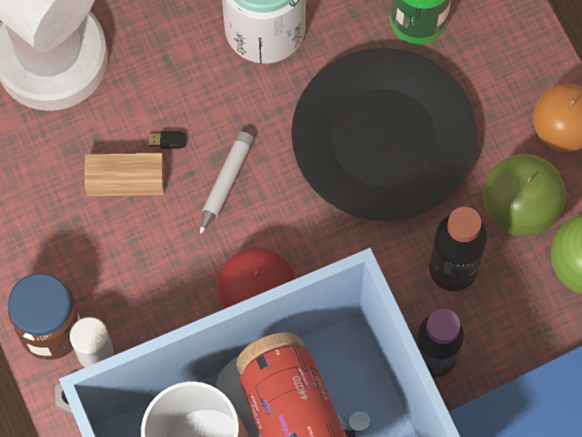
Distance, the bottle located at [440, 341] to the plug located at [168, 139]? Round it. 0.4 m
Distance, the cylinder located at [91, 341] to point [321, 232]? Round it. 0.3 m
Distance, the jar located at [43, 315] to point [437, 256]? Round it. 0.4 m
Distance, point [433, 278] to point [558, 144]? Round it. 0.2 m
Distance, point [21, 59] to point [235, 129]? Round it. 0.2 m
